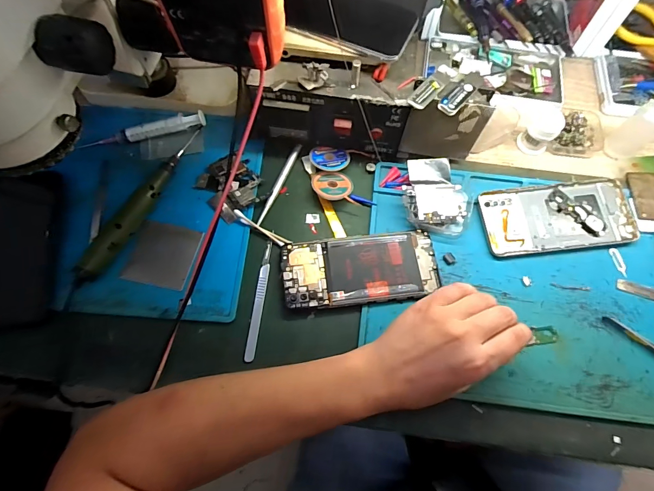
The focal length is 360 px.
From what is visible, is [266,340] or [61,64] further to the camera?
[266,340]

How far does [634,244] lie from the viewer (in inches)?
15.18

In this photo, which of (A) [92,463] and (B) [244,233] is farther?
(B) [244,233]

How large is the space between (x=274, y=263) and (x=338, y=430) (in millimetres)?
307

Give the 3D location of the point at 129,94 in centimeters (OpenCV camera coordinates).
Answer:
(-23.6, -18.0, 44.3)

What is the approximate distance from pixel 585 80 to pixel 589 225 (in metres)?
0.234

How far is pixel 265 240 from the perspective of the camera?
1.280 ft

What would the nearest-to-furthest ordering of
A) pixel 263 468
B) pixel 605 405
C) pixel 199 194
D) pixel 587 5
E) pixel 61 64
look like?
pixel 61 64 → pixel 605 405 → pixel 199 194 → pixel 587 5 → pixel 263 468

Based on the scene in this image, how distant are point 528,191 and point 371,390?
286 mm

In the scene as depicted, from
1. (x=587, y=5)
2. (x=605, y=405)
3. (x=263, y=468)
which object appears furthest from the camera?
(x=263, y=468)

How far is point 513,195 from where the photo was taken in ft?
1.323

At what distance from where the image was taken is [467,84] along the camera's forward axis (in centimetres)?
35.9

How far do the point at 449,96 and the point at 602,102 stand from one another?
0.270 meters

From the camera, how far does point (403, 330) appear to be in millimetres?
298

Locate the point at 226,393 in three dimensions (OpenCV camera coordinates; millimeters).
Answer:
(-79, 116, 282)

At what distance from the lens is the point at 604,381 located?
1.081 feet

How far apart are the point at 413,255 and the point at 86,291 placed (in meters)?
0.328

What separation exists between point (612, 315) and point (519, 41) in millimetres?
371

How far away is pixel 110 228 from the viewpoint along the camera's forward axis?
37.8cm

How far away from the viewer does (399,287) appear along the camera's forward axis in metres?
0.359

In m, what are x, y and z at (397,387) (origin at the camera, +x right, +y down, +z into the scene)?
(0.056, 0.113, 0.284)

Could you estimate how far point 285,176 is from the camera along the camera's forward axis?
42.0 cm

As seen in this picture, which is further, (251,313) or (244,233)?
(244,233)
